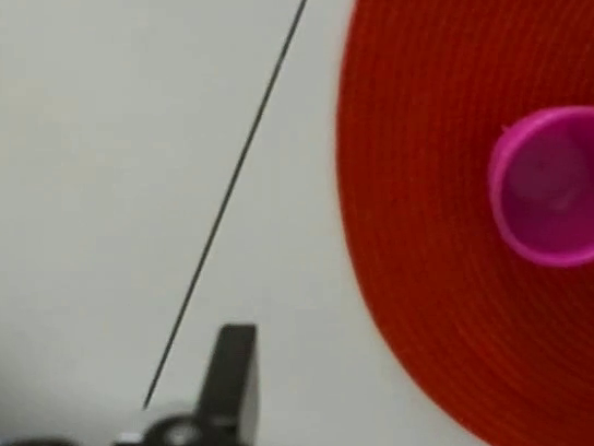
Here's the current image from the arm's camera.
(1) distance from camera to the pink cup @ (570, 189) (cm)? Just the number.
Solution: 31.6
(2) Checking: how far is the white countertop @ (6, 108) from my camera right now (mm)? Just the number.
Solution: 299
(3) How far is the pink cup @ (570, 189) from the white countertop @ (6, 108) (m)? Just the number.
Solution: 0.218
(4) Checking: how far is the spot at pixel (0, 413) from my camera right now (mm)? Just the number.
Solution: 341
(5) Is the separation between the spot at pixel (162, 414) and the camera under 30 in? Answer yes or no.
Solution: Yes.
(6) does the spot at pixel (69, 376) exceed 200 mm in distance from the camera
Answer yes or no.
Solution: Yes.
